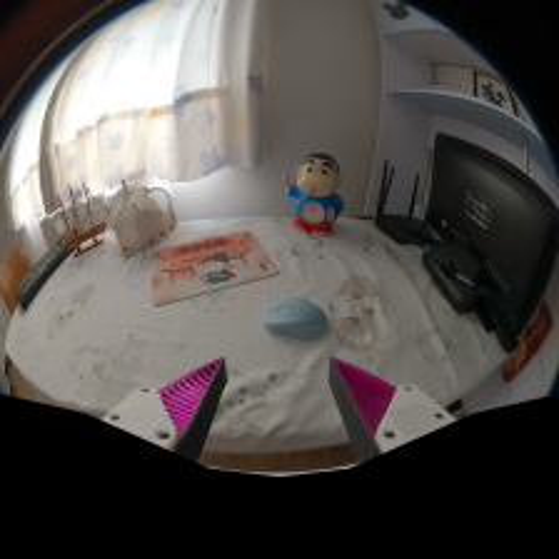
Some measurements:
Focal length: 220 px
Operator: What's the z-distance of the point at [432, 180] from the camera?
Robot: In camera coordinates, the point at [432, 180] has a depth of 48.3 cm.
Operator: How far into the scene is the point at [465, 278], counting from the camera?
Robot: In camera coordinates, the point at [465, 278] has a depth of 34.8 cm.
Operator: Please report the distance between the lens and the point at [298, 205].
Robot: The photo places the point at [298, 205] at a depth of 54.8 cm.
Operator: Can you see whether the point at [313, 323] or the point at [280, 133] is farther from the camera?
Robot: In terms of distance to the camera, between the point at [313, 323] and the point at [280, 133] the larger belongs to the point at [280, 133].
